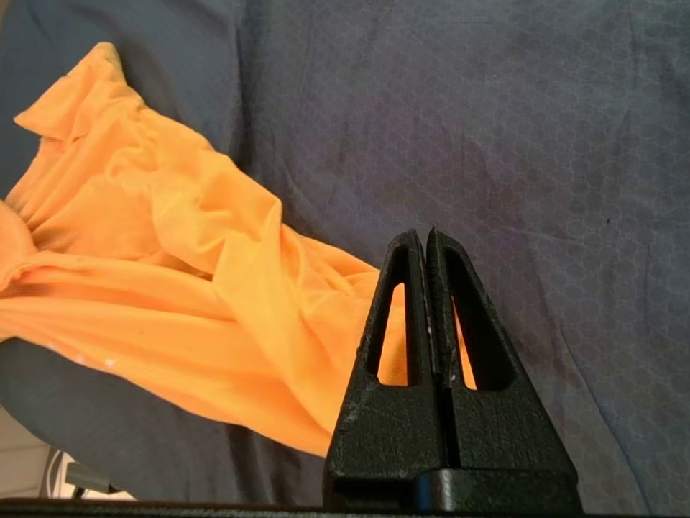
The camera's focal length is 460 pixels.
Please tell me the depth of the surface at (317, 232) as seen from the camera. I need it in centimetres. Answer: Around 27.3 cm
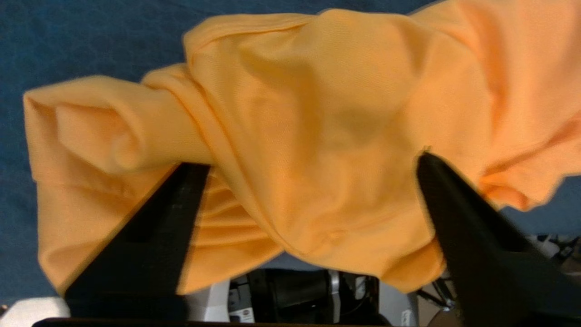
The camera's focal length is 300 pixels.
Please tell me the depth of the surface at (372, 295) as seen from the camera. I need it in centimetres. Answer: Around 66.9 cm
